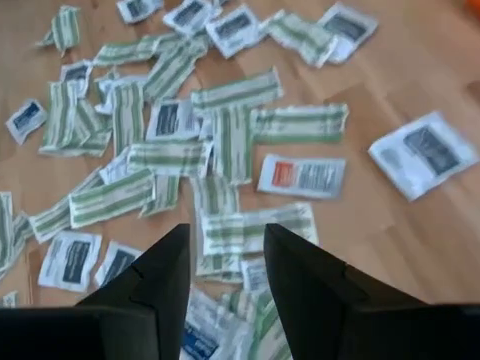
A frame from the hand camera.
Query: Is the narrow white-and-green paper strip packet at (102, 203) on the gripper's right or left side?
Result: left
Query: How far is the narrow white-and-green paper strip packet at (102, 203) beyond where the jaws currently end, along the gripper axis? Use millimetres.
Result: 183
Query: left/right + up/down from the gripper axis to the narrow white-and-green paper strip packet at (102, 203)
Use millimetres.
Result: 106 to the left and 72 down
